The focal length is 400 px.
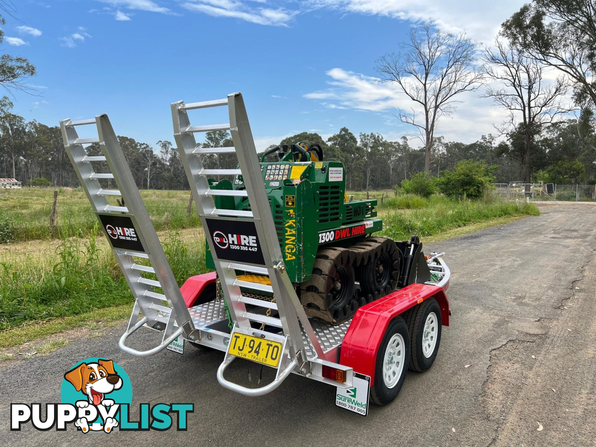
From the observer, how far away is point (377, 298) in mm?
4781

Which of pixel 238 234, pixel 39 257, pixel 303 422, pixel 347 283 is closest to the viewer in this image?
pixel 238 234

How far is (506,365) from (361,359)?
215 cm

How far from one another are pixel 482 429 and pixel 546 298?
453cm

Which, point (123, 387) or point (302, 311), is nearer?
point (302, 311)

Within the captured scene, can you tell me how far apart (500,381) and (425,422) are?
48.3 inches

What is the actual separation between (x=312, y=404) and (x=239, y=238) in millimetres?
1812

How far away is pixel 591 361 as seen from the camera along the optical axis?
4590 millimetres

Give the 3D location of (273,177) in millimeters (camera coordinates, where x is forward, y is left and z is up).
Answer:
(4172, 254, 473)

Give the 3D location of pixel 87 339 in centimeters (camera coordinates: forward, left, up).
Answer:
(493, 258, -142)

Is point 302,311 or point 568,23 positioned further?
point 568,23

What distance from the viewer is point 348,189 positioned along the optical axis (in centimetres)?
6644

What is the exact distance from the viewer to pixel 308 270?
12.4 ft

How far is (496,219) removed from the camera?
1944 centimetres

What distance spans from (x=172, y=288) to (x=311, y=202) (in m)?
1.44

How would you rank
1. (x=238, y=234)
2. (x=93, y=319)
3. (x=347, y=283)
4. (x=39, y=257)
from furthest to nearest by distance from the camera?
(x=39, y=257) → (x=93, y=319) → (x=347, y=283) → (x=238, y=234)

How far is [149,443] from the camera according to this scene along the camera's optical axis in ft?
10.2

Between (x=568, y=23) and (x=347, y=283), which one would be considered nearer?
(x=347, y=283)

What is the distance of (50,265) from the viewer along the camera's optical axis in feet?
21.2

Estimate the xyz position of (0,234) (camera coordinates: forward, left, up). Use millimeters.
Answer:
(11711, 8663, -322)

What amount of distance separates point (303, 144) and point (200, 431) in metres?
3.18

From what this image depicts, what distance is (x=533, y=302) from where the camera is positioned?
670cm

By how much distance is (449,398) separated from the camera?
378 centimetres
